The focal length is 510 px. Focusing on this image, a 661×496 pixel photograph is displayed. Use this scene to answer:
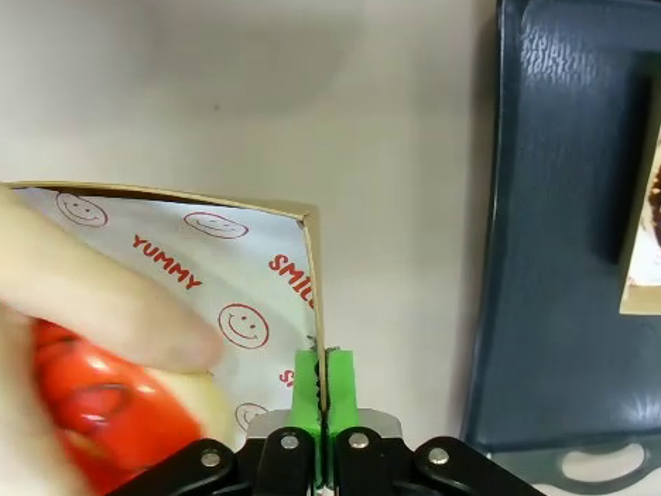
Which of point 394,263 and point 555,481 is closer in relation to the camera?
point 394,263

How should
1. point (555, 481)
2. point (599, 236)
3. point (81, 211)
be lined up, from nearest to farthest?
point (81, 211)
point (599, 236)
point (555, 481)

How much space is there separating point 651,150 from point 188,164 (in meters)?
0.26

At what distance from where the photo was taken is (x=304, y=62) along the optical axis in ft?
0.83

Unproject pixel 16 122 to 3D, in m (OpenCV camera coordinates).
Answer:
(-0.200, -0.080, 0.278)

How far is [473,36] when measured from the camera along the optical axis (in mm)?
240

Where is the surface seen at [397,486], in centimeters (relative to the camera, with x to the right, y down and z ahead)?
(1.3, 4.7, 9.3)

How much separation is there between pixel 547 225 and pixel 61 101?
30.0 centimetres

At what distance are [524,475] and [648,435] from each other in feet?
0.41

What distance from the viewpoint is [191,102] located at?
267 millimetres

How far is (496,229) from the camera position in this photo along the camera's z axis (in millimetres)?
272

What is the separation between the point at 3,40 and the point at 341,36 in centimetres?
20.6

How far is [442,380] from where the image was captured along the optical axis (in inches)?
14.09

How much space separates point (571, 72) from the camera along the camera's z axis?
24.1 centimetres

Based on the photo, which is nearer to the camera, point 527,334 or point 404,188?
point 404,188

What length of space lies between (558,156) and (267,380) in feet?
0.67

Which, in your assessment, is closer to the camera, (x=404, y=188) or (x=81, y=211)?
(x=81, y=211)

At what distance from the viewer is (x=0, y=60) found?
0.26 metres

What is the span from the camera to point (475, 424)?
1.216 ft

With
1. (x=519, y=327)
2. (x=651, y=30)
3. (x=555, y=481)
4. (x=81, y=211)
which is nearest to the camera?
(x=81, y=211)

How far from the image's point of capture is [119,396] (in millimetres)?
134

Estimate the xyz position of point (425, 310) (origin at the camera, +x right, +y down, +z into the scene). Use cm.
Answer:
(6.2, 4.0, 32.8)

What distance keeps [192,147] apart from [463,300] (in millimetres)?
192
